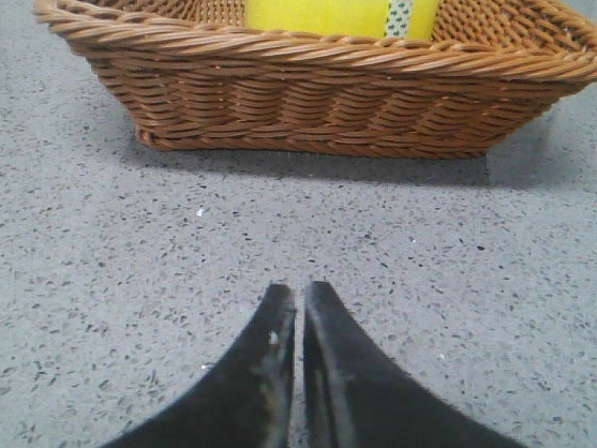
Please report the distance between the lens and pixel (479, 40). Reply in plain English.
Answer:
Its depth is about 313 millimetres.
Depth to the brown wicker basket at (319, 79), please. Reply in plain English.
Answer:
Around 204 millimetres.
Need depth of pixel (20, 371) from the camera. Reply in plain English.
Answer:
I'd say 152 millimetres.
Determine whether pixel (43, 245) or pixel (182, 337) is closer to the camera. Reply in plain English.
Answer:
Closer: pixel (182, 337)
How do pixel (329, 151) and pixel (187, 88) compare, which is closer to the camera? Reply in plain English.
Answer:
That would be pixel (187, 88).
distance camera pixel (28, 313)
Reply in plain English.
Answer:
About 168 millimetres.
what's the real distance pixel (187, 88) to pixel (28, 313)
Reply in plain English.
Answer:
~101 millimetres
